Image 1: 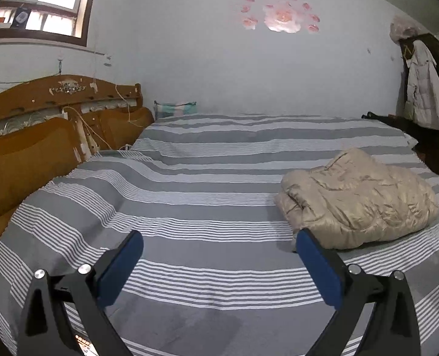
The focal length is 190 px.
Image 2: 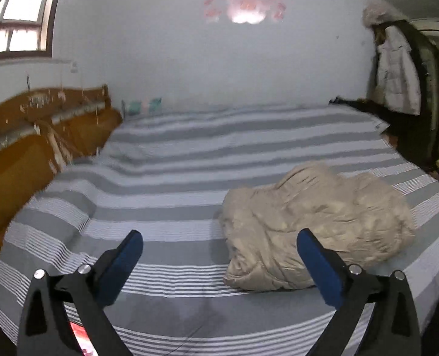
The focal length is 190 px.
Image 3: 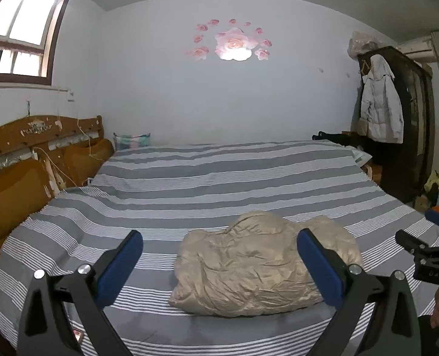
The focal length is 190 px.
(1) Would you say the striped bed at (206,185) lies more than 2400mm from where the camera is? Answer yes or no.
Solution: no
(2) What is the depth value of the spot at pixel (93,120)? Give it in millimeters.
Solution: roughly 1514mm
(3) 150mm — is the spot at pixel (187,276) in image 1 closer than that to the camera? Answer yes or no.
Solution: no
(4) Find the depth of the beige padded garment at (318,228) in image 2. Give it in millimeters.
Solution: roughly 275mm
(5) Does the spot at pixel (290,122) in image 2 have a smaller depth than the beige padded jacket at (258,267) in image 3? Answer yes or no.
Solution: no
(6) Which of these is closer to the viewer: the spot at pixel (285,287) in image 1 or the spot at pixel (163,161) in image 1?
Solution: the spot at pixel (285,287) in image 1
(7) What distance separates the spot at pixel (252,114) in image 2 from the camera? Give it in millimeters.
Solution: roughly 1198mm
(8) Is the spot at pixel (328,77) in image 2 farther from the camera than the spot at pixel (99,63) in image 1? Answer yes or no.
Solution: yes
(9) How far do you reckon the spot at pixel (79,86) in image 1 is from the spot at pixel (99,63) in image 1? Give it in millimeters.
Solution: roughly 311mm
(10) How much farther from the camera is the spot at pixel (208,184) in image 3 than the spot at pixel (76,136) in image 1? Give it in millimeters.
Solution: 373mm
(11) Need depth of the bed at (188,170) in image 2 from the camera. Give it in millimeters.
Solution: roughly 900mm
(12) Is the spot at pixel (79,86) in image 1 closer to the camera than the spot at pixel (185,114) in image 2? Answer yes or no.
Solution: yes
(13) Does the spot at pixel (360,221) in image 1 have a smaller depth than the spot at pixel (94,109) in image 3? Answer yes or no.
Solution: yes
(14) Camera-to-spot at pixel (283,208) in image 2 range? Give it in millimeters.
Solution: roughly 338mm
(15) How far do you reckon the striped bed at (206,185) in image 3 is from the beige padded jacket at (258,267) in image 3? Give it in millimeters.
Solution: roughly 839mm
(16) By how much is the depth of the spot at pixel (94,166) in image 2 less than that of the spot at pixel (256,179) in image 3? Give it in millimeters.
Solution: 360mm
